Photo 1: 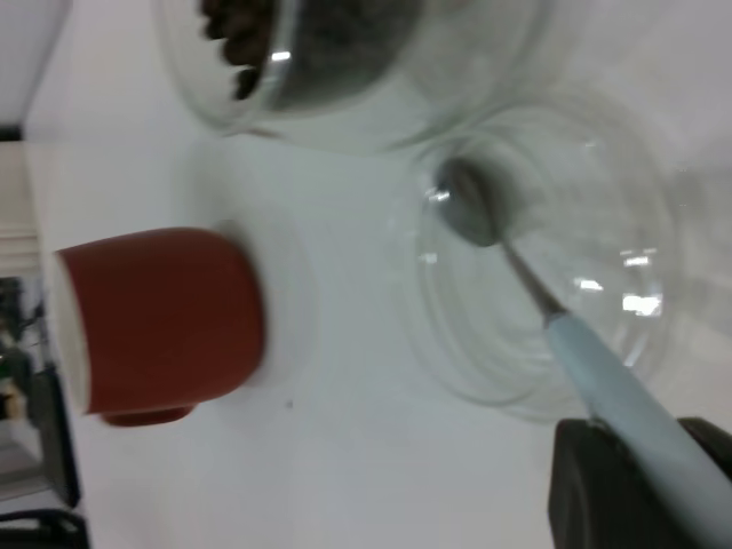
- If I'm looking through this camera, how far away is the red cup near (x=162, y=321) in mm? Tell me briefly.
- The depth is 323 millimetres.
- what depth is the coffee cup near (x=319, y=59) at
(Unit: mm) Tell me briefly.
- Its depth is about 157 millimetres.
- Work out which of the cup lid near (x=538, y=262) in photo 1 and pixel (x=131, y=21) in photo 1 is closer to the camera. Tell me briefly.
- The nearer one is the cup lid near (x=538, y=262) in photo 1.
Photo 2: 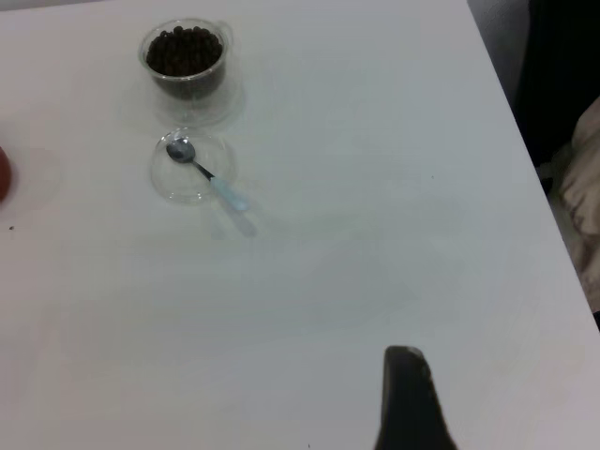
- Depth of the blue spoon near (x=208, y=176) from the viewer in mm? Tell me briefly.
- I'd say 571 millimetres.
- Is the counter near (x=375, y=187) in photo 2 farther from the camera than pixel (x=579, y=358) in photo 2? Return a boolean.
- True
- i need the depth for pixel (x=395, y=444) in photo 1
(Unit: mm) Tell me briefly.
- 272 millimetres from the camera.
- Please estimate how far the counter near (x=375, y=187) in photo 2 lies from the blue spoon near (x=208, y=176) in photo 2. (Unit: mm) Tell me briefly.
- It comes to 166 millimetres.
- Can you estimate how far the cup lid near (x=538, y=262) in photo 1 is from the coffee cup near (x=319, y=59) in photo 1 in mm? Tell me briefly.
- Somewhere around 83 millimetres.
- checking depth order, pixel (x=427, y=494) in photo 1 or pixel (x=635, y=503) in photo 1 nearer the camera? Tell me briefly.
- Pixel (x=635, y=503) in photo 1 is closer.
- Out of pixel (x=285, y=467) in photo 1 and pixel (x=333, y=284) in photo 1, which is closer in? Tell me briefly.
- Pixel (x=333, y=284) in photo 1 is closest.
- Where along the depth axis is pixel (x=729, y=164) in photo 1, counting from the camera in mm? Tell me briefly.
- Close to 147 millimetres.
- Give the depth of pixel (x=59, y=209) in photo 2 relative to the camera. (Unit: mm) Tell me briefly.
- Its depth is about 557 millimetres.
